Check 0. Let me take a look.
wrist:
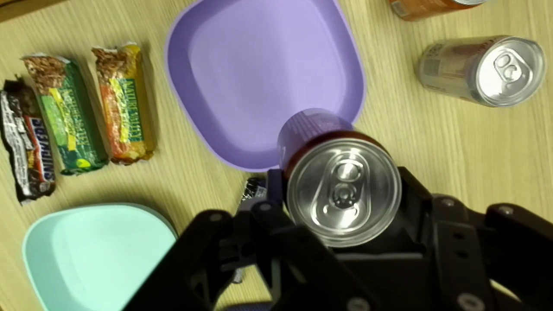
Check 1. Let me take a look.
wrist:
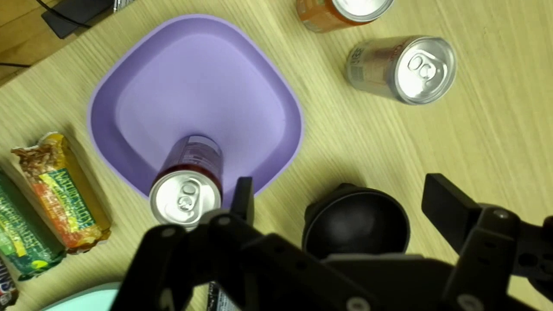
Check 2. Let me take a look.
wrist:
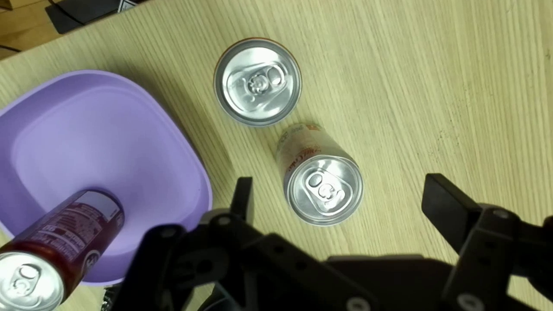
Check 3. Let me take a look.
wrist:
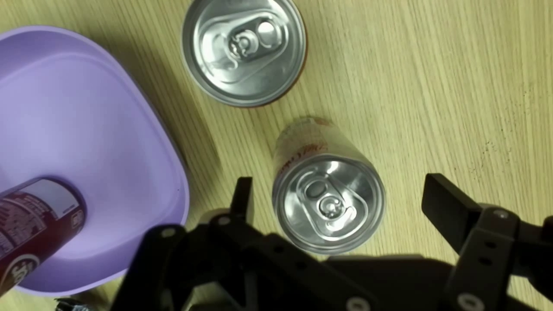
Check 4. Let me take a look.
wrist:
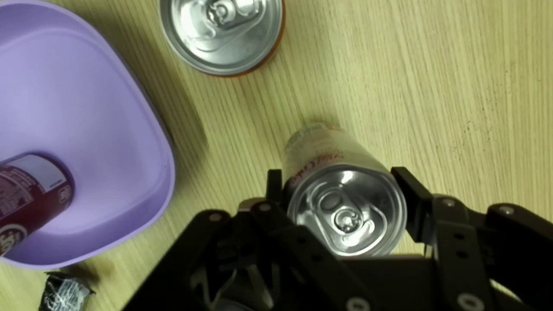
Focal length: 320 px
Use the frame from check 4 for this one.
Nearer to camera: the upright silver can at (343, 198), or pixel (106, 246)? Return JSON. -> {"estimate": "upright silver can at (343, 198)"}
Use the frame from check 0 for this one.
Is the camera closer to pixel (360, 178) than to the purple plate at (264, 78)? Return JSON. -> {"estimate": true}
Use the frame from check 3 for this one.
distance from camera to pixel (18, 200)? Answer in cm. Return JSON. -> {"estimate_cm": 21.1}
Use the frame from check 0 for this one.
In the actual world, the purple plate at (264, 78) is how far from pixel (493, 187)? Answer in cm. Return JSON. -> {"estimate_cm": 30.8}
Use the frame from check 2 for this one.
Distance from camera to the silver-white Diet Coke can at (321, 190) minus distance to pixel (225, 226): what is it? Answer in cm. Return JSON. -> {"estimate_cm": 10.7}
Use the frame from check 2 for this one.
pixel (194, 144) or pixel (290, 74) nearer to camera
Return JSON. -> {"estimate": "pixel (290, 74)"}
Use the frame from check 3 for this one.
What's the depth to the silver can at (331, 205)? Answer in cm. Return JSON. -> {"estimate_cm": 15.5}
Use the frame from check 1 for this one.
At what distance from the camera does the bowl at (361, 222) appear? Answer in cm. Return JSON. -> {"estimate_cm": 38.6}
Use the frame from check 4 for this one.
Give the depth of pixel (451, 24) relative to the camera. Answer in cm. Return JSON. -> {"estimate_cm": 23.7}
